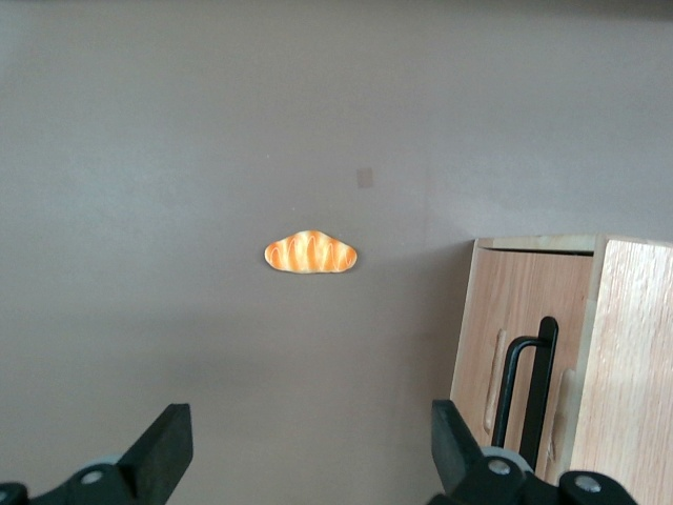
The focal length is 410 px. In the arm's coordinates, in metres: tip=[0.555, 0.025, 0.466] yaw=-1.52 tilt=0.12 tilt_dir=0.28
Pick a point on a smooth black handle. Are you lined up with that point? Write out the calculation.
Smooth black handle: pixel (545, 341)
Spot straight below the gripper: (338, 276)
Offset right in the image ≈ 0.190 m
Offset up in the image ≈ -0.034 m
Image right, in the arm's axes = (cos(yaw), sin(yaw)) = (cos(-1.52), sin(-1.52)) = (0.051, -0.999)
Image up, in the arm's axes = (-sin(yaw), cos(yaw)) = (0.999, 0.051)
Move = offset right * image right + offset up * image up = 0.190 * (0.051, -0.999) + (-0.034) * (0.999, 0.051) = (-0.024, -0.192) m
Goal = tip + move = (0.555, 0.025) + (-0.024, -0.192) = (0.531, -0.167) m
Length of the move = sqrt((-0.024)^2 + (-0.192)^2) = 0.193 m
Lined up (within 0.02 m)? 0.193 >= 0.02, so no
